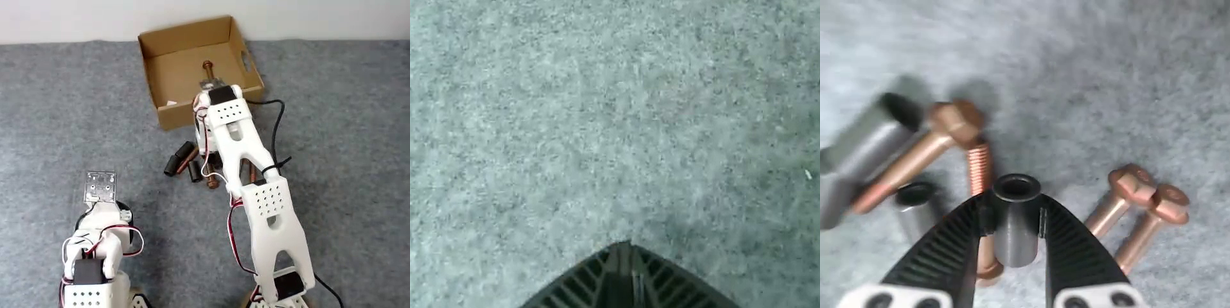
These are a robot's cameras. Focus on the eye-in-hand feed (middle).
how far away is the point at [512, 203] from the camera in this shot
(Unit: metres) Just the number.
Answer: 0.174
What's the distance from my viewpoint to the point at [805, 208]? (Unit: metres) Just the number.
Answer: 0.160
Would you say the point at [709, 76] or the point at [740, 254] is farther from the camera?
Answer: point at [709, 76]
